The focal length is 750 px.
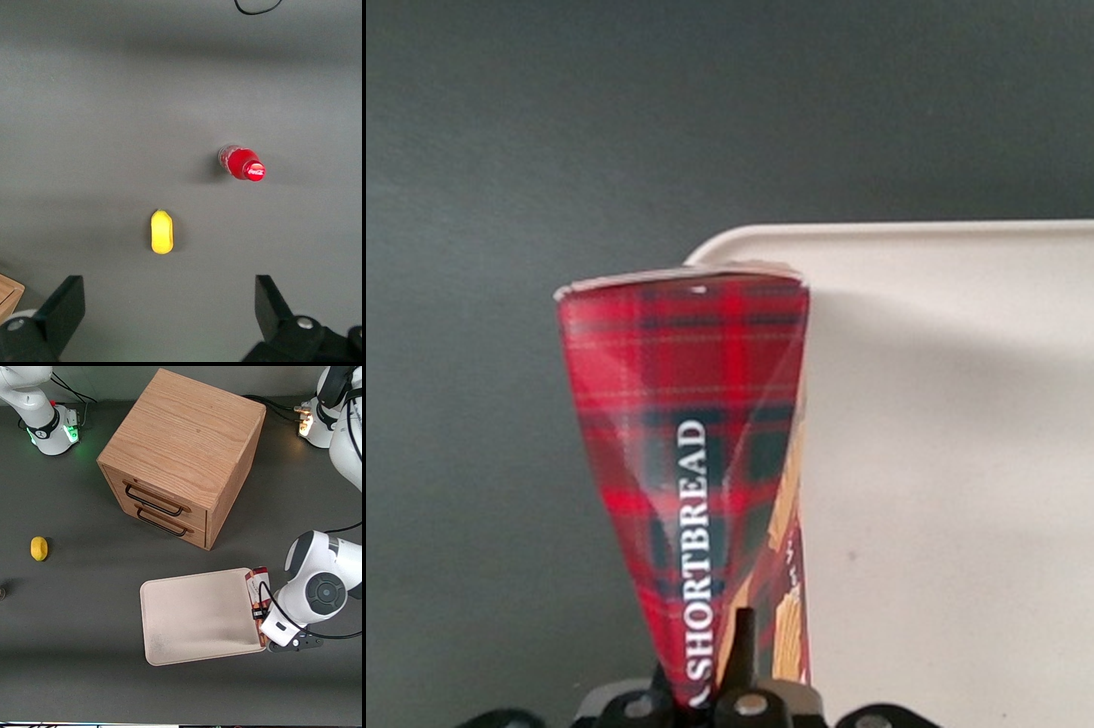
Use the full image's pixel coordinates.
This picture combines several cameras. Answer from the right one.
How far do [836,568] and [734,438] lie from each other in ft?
0.612

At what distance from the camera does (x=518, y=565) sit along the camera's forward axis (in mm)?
294

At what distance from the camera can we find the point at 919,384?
0.284m

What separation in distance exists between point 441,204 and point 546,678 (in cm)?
18.9

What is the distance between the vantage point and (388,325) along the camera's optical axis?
280mm

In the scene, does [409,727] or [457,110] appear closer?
[457,110]

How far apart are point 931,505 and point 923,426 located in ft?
0.106

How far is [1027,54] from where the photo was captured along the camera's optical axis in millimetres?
270

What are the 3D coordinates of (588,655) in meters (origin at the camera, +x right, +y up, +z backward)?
(-0.057, -0.119, -0.300)

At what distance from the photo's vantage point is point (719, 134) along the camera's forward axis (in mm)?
272

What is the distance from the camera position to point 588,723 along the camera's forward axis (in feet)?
0.386

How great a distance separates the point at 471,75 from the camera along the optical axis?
0.881ft

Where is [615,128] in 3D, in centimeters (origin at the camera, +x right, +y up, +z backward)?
(-4.0, 8.3, -27.1)

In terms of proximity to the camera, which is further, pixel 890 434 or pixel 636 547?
pixel 890 434

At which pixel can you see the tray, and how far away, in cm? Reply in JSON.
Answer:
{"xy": [1065, 509], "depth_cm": 29.2}

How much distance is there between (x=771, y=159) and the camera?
0.273 metres

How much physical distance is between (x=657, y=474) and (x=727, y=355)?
23 mm

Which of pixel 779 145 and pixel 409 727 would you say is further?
pixel 409 727
